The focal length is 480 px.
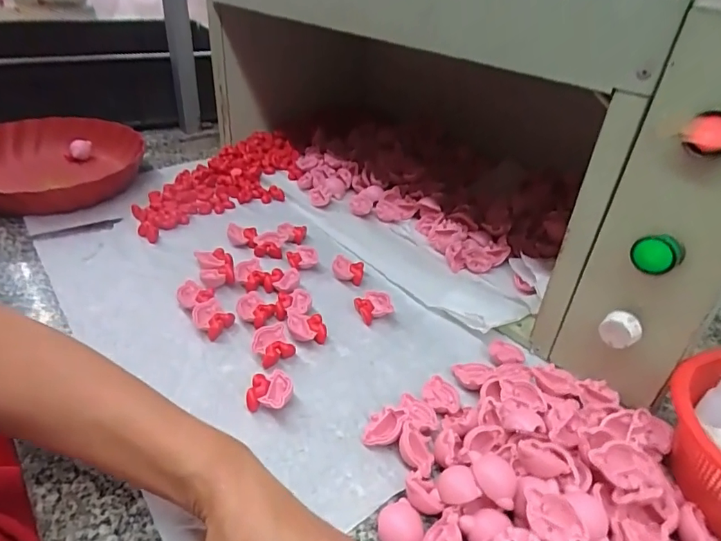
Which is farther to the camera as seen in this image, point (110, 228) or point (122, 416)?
point (110, 228)

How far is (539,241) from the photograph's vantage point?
1.847 feet

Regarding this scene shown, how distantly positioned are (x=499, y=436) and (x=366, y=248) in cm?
28.9

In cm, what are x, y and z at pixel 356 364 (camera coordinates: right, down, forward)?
(-0.4, 8.2, 42.0)

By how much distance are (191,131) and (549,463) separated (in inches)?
30.58

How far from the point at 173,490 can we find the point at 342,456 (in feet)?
0.419

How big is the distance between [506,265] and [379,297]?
15.1cm

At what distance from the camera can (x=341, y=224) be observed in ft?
1.987

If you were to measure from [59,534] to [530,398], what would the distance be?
0.332 metres

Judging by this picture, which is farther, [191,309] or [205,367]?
[191,309]

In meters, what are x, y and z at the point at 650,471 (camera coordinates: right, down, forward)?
(0.186, 0.129, 0.317)

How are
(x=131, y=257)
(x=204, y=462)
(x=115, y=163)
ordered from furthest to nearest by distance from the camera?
(x=115, y=163) → (x=131, y=257) → (x=204, y=462)

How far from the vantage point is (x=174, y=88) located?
82.0 cm

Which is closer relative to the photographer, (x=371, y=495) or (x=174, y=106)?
(x=371, y=495)

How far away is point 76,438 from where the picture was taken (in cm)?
25.6

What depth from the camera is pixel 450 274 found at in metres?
0.522

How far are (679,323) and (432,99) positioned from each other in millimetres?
455

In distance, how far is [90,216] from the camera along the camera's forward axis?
0.588m

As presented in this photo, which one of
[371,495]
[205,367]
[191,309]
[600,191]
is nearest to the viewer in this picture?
[371,495]

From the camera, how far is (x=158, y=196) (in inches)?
24.15

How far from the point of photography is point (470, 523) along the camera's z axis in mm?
295

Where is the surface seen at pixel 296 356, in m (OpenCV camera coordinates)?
(-0.057, 0.075, 0.416)

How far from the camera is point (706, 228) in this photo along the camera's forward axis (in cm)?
31.4
